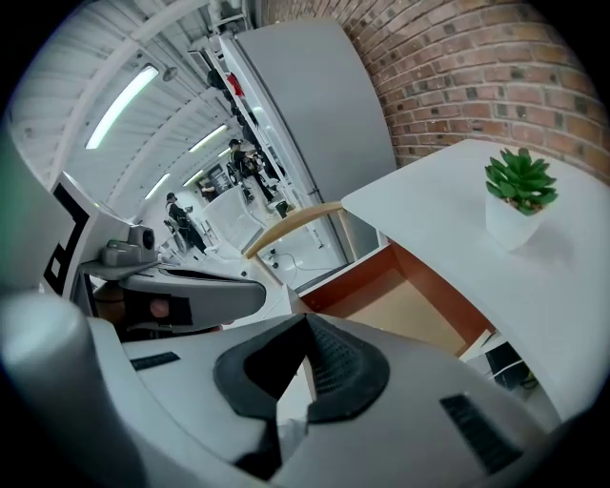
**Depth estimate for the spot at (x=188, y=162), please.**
roughly 3.16 m

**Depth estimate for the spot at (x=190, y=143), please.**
roughly 2.82 m

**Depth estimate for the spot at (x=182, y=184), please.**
roughly 3.38 m

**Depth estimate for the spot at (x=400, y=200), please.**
roughly 0.21 m

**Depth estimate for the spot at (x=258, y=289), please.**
roughly 0.11 m

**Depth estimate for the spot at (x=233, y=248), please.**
roughly 1.20 m

